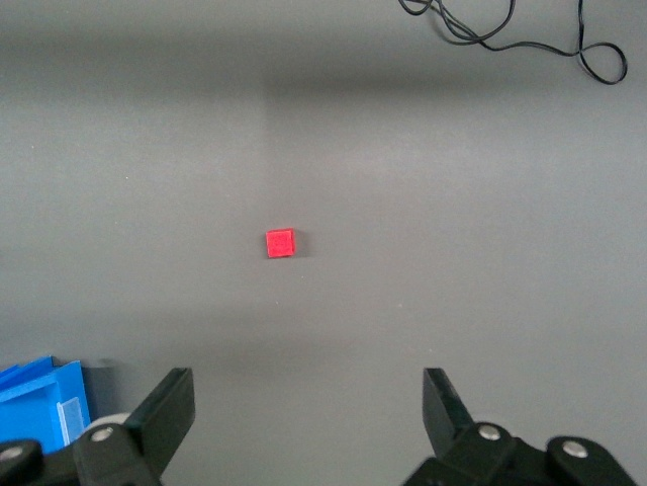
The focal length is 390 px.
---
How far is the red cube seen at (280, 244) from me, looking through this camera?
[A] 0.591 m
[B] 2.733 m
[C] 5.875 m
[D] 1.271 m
[A] 0.591 m
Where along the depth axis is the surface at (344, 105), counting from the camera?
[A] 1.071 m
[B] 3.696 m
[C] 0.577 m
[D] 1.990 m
[C] 0.577 m
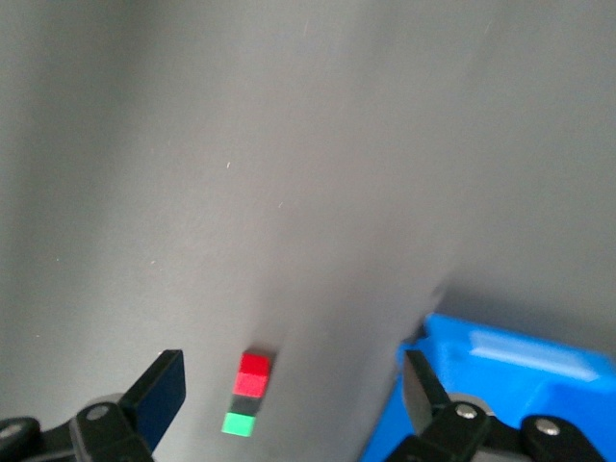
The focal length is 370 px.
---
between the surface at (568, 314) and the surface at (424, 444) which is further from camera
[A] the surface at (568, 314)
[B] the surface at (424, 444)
[A] the surface at (568, 314)
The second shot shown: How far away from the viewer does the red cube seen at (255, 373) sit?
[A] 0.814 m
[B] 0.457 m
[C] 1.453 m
[B] 0.457 m
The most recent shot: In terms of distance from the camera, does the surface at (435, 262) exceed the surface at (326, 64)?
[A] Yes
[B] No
[A] Yes
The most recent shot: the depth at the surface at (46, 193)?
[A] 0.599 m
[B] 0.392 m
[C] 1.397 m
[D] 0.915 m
[B] 0.392 m
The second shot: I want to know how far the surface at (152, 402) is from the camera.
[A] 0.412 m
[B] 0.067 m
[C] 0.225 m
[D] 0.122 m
[D] 0.122 m
